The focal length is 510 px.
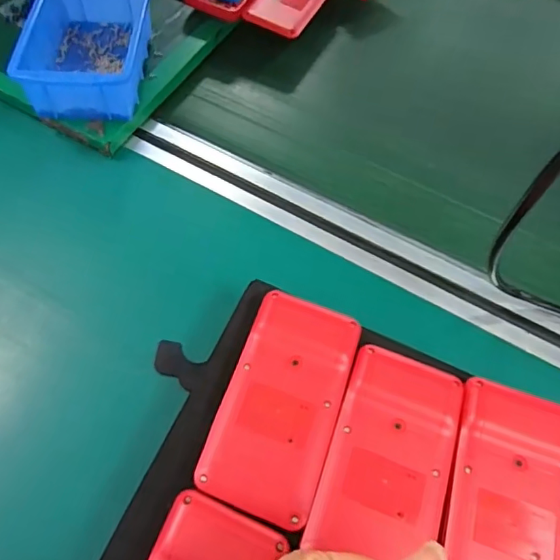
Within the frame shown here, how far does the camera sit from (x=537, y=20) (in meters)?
0.540

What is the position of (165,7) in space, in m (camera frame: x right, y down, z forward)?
(-0.117, -0.279, 0.487)

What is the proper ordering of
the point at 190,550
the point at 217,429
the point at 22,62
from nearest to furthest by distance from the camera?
the point at 190,550
the point at 217,429
the point at 22,62

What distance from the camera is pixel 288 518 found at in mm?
267

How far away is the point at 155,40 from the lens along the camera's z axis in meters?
0.475

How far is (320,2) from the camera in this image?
50.0cm

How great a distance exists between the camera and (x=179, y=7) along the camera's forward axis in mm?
497

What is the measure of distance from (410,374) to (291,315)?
75mm

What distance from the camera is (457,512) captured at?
27.7cm

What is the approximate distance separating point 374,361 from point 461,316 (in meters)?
0.120

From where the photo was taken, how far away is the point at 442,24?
1.774ft

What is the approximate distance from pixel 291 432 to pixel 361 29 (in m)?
0.441

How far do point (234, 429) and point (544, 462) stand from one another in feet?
0.542

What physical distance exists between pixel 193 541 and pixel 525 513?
168 millimetres

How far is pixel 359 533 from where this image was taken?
10.61 inches

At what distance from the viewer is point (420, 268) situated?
1.334 feet

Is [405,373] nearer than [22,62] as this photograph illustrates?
Yes

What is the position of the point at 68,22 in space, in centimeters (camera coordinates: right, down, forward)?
(-20.7, -25.3, 46.0)

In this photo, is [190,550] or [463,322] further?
[463,322]

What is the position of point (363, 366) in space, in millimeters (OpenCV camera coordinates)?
(47, 49, 302)

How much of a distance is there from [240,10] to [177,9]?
72mm

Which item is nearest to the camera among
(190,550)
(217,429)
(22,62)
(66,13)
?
(190,550)
